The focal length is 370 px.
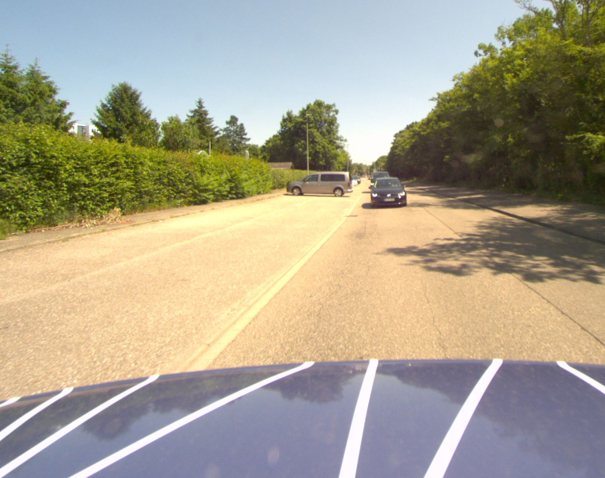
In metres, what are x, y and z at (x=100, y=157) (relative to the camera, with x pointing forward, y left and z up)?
(12.47, 6.01, 2.61)

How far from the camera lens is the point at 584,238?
8038 millimetres

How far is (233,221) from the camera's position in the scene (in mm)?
13552

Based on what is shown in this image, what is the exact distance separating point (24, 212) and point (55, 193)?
100 cm

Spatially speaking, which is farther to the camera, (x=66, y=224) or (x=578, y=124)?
(x=578, y=124)

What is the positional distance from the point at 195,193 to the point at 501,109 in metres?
20.1

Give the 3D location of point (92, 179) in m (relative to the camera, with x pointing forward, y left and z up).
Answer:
(11.86, 5.87, 1.84)

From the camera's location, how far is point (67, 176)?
11217 mm

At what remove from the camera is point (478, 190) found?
27.7 m

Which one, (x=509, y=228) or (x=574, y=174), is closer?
(x=509, y=228)

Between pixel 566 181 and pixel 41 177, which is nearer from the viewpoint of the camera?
pixel 41 177

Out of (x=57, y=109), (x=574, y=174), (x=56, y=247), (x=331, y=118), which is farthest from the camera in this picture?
(x=331, y=118)

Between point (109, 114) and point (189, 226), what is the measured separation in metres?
41.4

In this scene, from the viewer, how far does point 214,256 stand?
8.21m

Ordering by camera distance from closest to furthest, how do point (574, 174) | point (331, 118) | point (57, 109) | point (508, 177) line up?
1. point (574, 174)
2. point (508, 177)
3. point (57, 109)
4. point (331, 118)

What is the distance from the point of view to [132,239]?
402 inches

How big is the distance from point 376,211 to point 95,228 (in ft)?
35.0

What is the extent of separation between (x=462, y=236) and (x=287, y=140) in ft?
191

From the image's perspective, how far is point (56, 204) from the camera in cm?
1109

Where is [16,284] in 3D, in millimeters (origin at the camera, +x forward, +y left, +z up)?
(6645, 4136, -585)

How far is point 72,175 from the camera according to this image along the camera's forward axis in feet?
37.5

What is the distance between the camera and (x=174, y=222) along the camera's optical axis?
43.7ft

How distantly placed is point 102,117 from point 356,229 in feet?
150
